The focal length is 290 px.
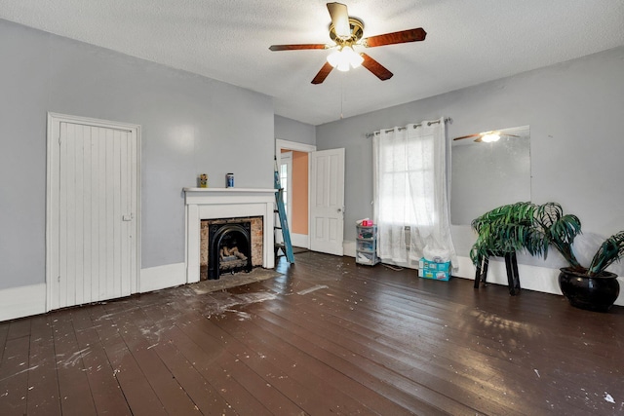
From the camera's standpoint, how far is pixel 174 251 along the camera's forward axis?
3748 millimetres

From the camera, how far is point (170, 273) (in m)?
3.71

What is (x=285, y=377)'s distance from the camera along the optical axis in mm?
1863

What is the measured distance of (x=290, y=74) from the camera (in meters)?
3.87

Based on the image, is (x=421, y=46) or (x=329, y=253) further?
(x=329, y=253)

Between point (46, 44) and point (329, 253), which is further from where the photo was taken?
point (329, 253)

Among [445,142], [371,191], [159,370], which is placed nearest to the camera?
[159,370]

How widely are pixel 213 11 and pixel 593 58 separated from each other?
4126 mm

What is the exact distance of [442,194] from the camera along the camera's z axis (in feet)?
14.4

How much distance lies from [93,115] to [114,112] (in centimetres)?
21

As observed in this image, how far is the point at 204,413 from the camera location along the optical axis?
1.54 metres

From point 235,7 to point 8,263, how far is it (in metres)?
3.14

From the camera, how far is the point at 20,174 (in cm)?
278

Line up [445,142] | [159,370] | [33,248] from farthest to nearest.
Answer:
[445,142]
[33,248]
[159,370]

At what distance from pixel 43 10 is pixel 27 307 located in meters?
2.74

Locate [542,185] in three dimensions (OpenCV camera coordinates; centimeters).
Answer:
(288, -28, 364)

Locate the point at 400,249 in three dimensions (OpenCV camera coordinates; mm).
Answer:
(1473, 700, 4863)

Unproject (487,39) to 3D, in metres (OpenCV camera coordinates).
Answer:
(1.79, -1.73, 2.99)

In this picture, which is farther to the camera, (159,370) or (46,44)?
(46,44)

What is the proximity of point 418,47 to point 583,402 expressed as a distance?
10.6 ft

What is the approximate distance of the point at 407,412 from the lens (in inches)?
61.5

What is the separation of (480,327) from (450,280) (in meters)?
1.70

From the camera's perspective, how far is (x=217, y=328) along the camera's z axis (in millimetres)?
2555
